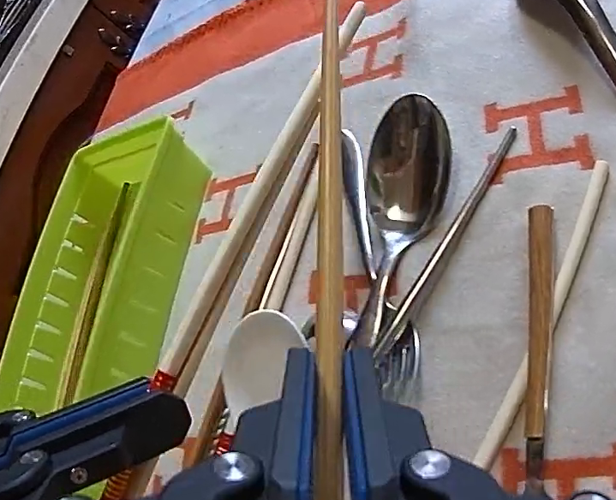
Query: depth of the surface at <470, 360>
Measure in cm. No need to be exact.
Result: 18 centimetres.
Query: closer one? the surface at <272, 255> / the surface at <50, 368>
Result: The surface at <272, 255>.
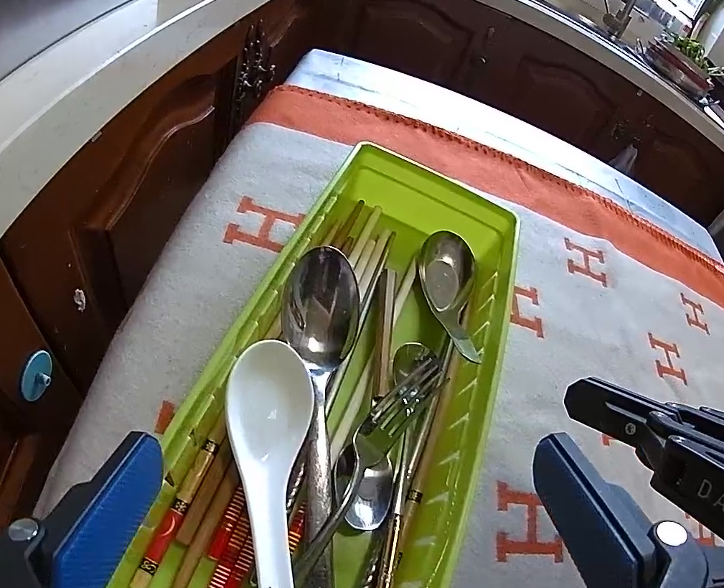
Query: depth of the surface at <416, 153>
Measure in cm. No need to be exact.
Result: 37 centimetres.
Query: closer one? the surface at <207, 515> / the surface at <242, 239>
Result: The surface at <207, 515>.
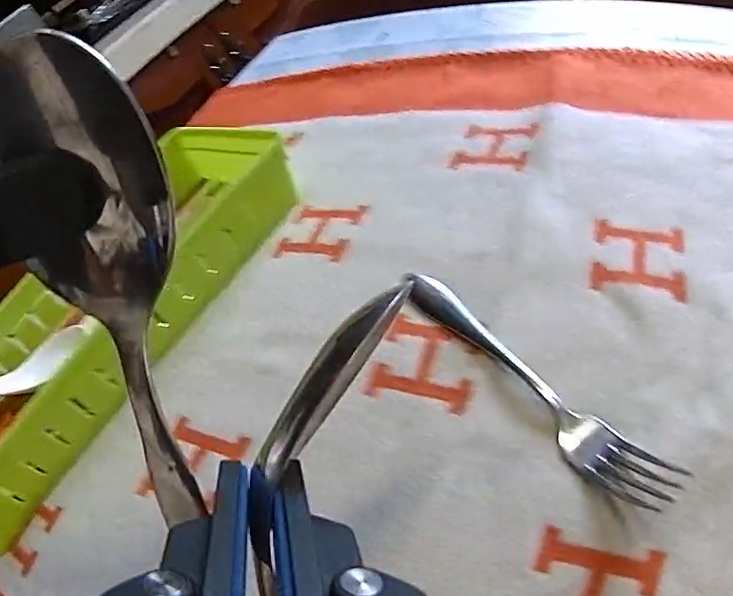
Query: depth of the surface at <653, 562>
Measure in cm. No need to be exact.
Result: 15 centimetres.
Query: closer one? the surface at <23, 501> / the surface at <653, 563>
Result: The surface at <653, 563>.
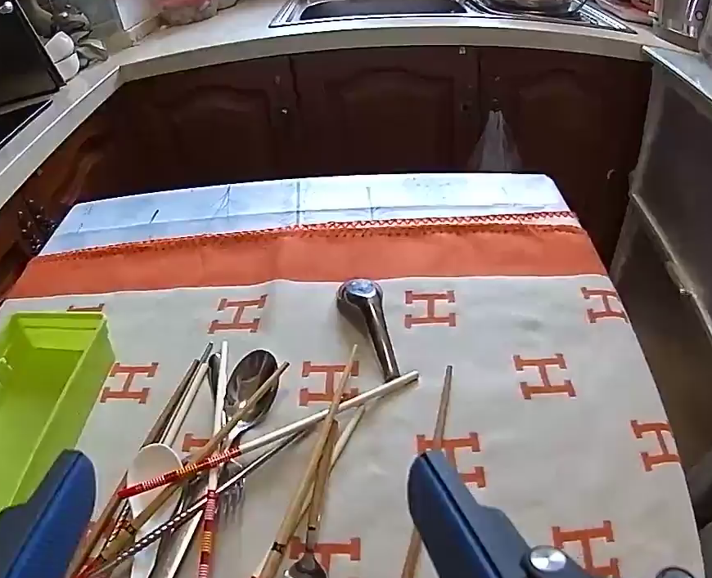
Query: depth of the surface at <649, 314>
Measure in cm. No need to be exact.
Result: 93 centimetres.
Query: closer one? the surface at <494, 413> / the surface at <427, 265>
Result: The surface at <494, 413>.
